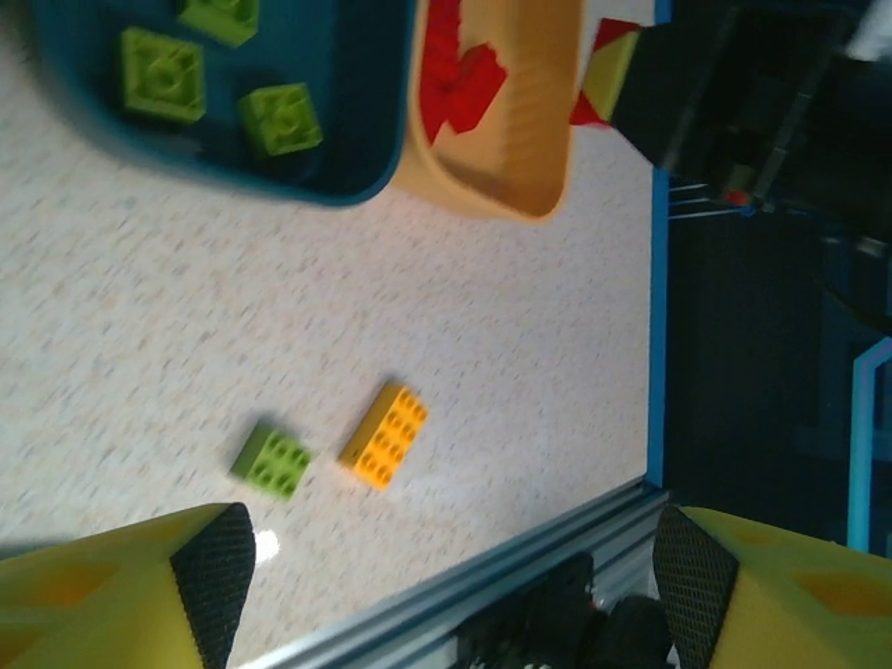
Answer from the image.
The lateral move that lines the hand up with the orange-yellow container @ (499, 170) is four centimetres to the right.
From the fingertips, the distance to the yellow lego @ (379, 445) comes to twenty-six centimetres.
Along where the gripper points, the separation between its tips and the orange-yellow container @ (499, 170) is thirty-nine centimetres.
